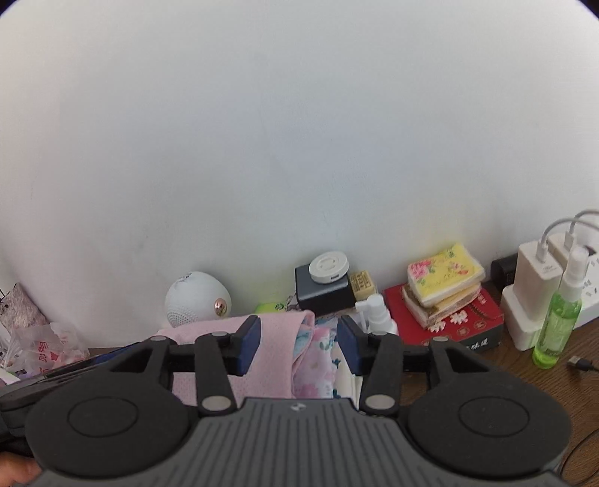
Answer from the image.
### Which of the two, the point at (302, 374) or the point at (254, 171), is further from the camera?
The point at (254, 171)

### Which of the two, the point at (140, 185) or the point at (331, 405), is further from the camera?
The point at (140, 185)

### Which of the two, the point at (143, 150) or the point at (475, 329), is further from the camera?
The point at (143, 150)

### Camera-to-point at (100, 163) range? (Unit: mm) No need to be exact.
Approximately 266mm

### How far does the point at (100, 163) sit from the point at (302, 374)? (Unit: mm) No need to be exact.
Approximately 325mm

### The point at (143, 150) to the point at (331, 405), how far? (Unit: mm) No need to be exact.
Approximately 305mm

